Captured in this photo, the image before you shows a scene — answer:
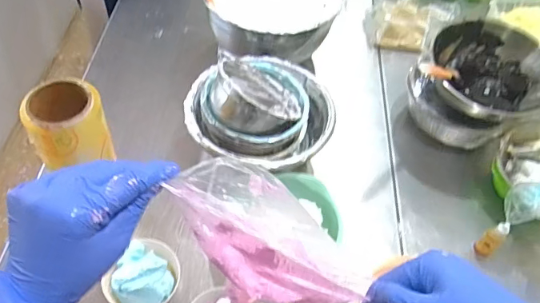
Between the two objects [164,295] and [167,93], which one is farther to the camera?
[167,93]

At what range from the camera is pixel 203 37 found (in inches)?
42.15

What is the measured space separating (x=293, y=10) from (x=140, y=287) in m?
0.597

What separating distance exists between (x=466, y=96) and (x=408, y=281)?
1.937 ft

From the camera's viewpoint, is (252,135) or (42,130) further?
(252,135)

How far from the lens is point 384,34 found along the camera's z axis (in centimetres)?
109.4

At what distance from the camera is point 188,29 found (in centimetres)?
108.5

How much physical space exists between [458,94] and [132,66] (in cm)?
69.6

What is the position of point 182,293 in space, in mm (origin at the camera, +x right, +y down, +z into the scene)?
(-144, 229, 714)

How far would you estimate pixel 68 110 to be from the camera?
0.615 metres

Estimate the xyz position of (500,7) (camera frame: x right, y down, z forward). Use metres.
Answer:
(0.564, -0.355, 1.179)

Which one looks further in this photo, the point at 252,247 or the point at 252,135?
the point at 252,135

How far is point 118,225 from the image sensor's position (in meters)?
0.303

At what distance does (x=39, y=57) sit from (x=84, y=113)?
146.9cm

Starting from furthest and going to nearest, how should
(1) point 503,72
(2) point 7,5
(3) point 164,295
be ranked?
(2) point 7,5
(1) point 503,72
(3) point 164,295

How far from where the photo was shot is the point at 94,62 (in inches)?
40.34

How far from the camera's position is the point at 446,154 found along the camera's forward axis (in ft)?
3.103

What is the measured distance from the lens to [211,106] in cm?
80.3

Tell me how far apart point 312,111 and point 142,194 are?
1.987ft

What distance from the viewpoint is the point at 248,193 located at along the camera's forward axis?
359mm

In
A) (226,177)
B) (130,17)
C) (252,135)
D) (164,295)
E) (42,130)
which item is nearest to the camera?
(226,177)

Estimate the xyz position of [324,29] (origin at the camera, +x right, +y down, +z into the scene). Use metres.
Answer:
(0.109, -0.252, 0.955)

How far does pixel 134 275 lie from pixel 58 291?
37.5 cm
